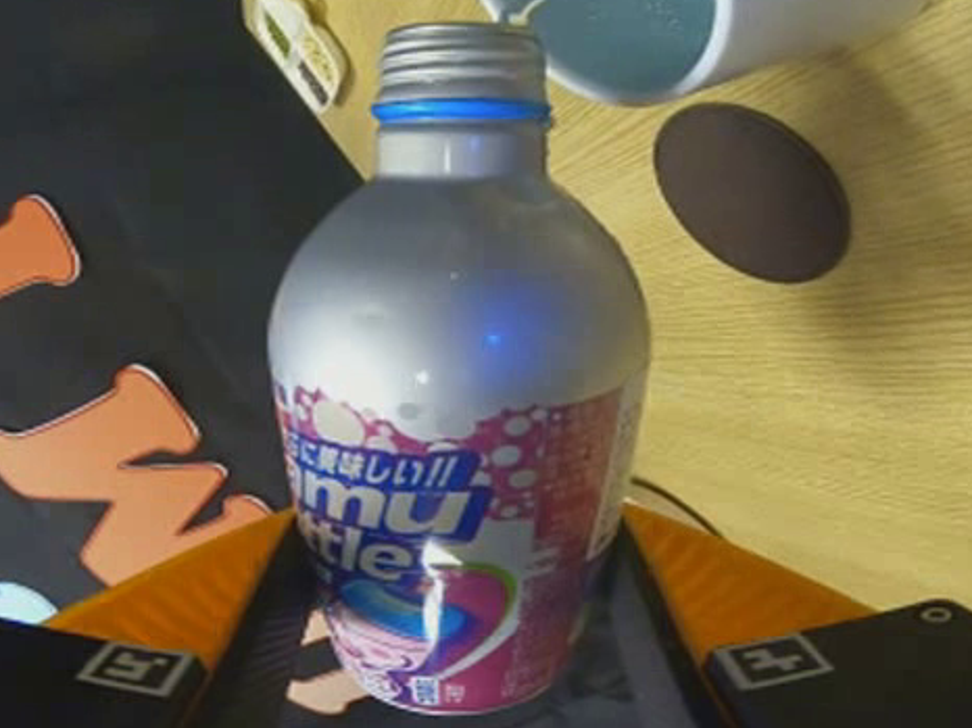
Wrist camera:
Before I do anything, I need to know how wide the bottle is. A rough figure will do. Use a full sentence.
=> The physical width of the bottle comes out to 59 mm.
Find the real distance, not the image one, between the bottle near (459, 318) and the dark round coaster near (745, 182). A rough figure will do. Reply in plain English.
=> Straight-line distance, the bottle near (459, 318) to the dark round coaster near (745, 182): 174 mm.
